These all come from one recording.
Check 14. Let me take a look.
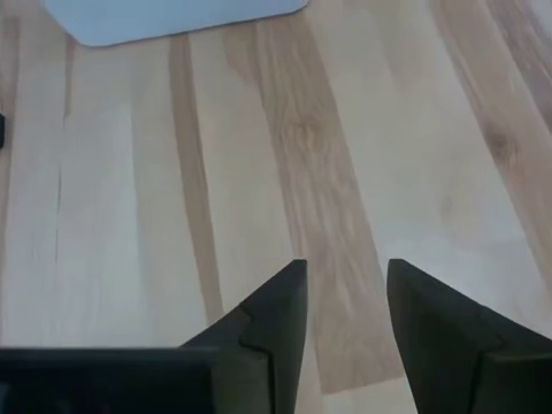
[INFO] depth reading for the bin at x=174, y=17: 26.0 cm
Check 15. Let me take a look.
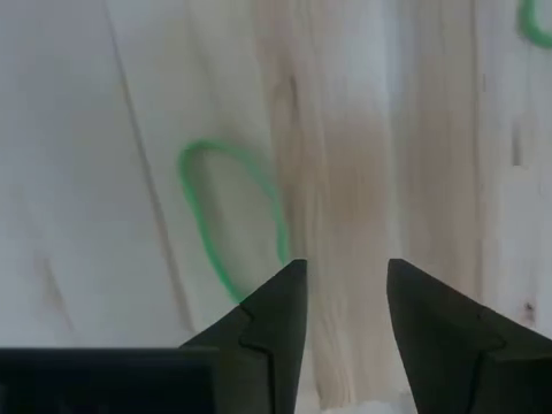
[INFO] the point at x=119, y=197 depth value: 13.7 cm
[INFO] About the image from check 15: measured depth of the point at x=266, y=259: 14.6 cm
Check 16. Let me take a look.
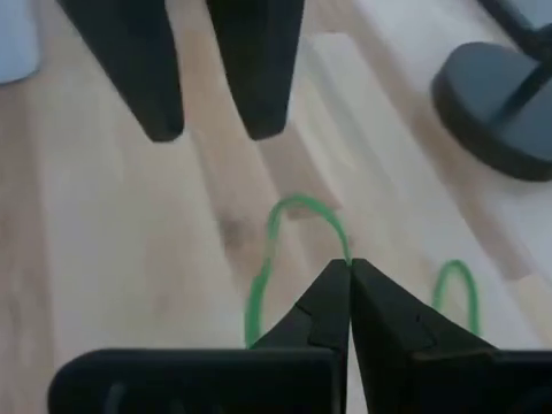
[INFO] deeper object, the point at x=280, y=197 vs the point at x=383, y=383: the point at x=280, y=197
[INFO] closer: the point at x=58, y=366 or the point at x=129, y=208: the point at x=58, y=366
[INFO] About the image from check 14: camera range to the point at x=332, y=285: 20.5 cm
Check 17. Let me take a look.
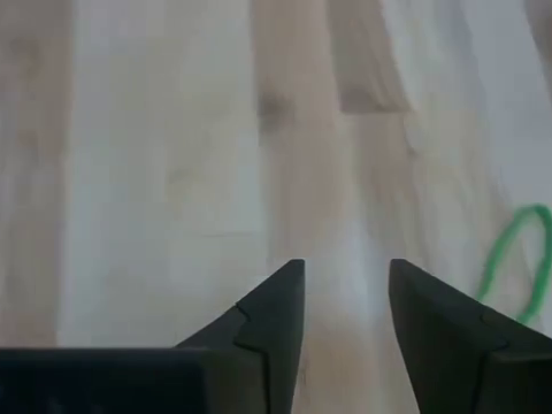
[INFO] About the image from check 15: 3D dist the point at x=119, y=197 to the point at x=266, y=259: 5.7 cm
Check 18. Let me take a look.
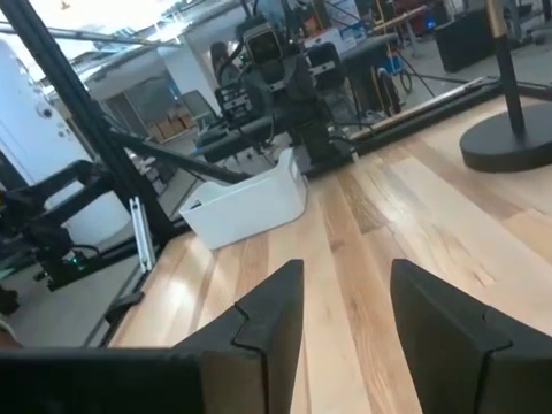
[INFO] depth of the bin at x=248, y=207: 59.3 cm
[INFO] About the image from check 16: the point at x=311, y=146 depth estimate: 27.6 cm
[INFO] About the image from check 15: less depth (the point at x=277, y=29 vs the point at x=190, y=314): the point at x=277, y=29
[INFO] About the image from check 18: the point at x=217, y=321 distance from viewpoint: 6.9 cm
